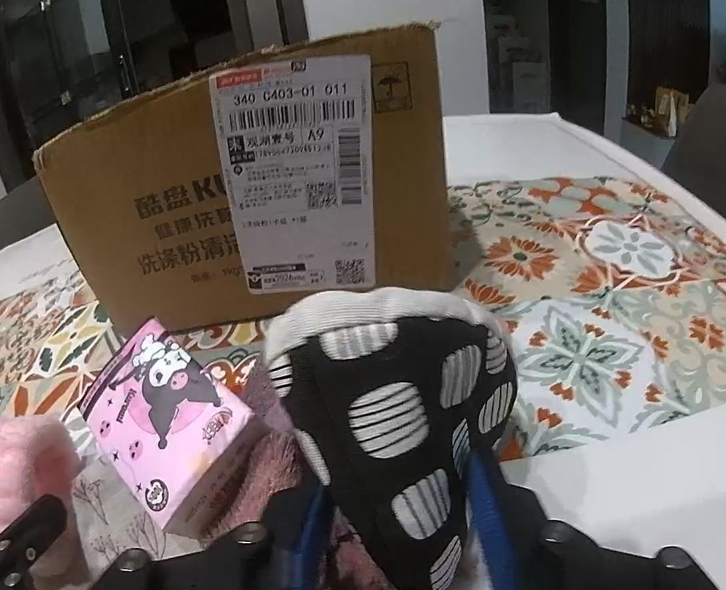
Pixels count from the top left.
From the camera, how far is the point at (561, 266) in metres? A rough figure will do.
Maybe 0.24 metres.
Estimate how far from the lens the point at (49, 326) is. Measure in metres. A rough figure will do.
Maybe 0.31 metres.
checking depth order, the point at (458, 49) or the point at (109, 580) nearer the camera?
The point at (109, 580) is closer.
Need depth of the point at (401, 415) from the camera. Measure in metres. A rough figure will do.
Roughly 0.08 metres from the viewpoint.
